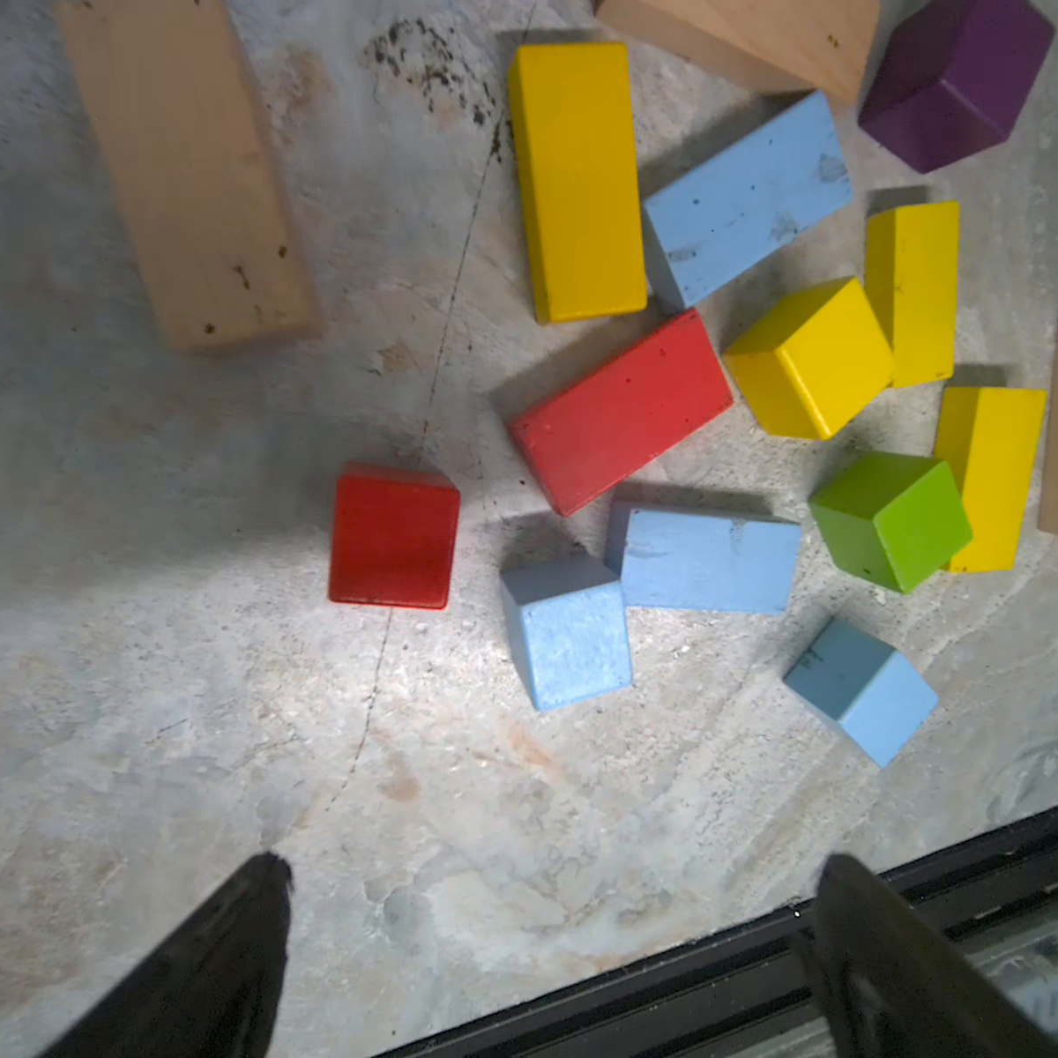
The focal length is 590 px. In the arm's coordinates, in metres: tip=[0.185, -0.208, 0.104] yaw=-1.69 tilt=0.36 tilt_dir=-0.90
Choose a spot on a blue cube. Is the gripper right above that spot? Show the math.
Blue cube: at (568, 632)
Spot straight below the gripper: (470, 644)
Gap right in the picture ~ 0.023 m
Gap up in the picture ~ 0.013 m
Picture right, in the arm's axes = (cos(yaw), sin(yaw)) = (cos(-1.69), sin(-1.69)) = (-0.119, -0.993)
Picture up, in the arm's axes = (-sin(yaw), cos(yaw)) = (0.993, -0.119)
Move = gap right * picture right + gap up * picture up = 0.023 * (-0.119, -0.993) + 0.013 * (0.993, -0.119) = (0.010, -0.024) m
New position = tip + move = (0.185, -0.208) + (0.010, -0.024) = (0.195, -0.232) m
Distance to move = sqrt(0.010**2 + (-0.024)**2) = 0.026 m
Lined up (within 0.02 m)? 0.026 >= 0.02, so no
